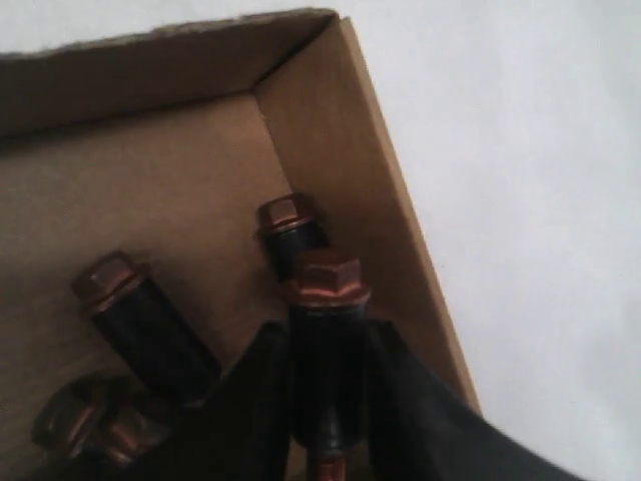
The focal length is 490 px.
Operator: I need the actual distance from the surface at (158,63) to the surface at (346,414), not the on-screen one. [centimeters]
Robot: My estimate is 8.8 cm.
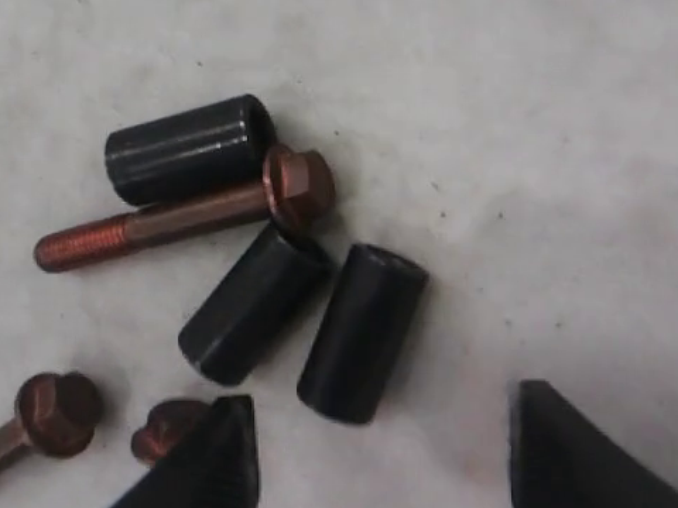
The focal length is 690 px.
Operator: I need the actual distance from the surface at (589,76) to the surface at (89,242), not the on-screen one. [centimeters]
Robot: My estimate is 11.1 cm.
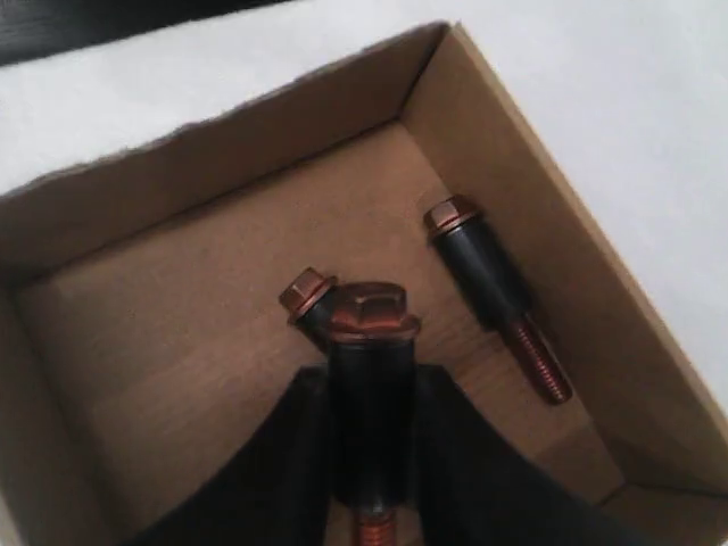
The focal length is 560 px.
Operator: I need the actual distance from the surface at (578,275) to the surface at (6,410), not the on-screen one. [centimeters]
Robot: My estimate is 14.8 cm.
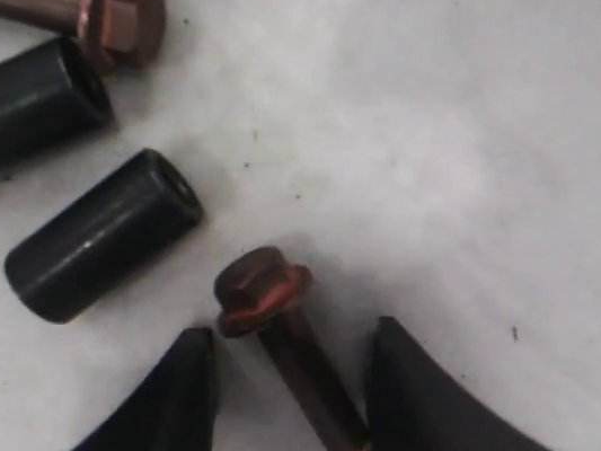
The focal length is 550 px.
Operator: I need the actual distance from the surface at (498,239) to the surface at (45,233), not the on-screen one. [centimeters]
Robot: My estimate is 8.4 cm.
